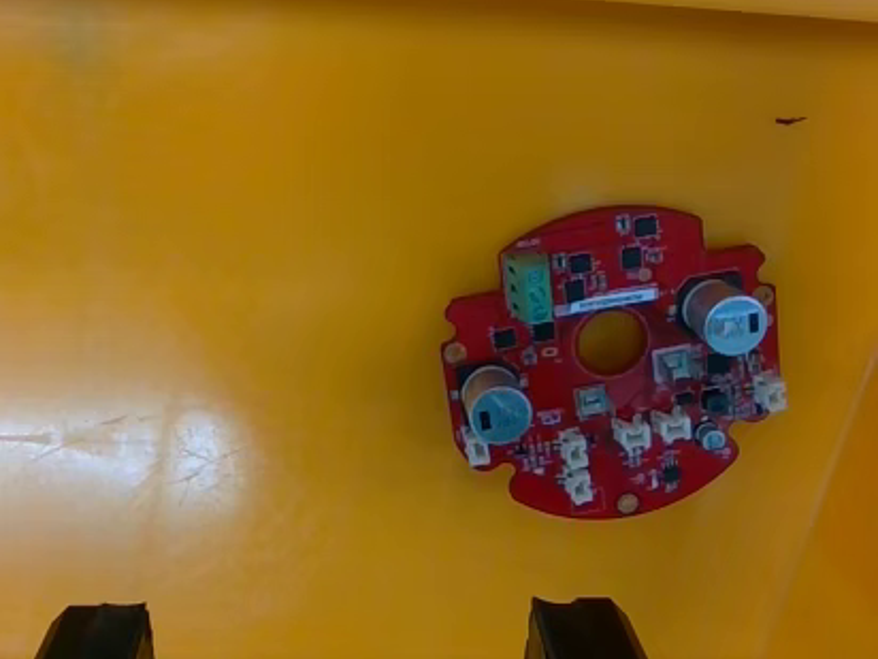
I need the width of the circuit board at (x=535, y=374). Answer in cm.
9.1 centimetres
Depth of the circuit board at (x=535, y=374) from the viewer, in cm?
22.9 centimetres
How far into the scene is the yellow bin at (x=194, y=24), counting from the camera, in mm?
198 millimetres
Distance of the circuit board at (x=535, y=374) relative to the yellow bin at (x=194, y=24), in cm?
12.8 centimetres
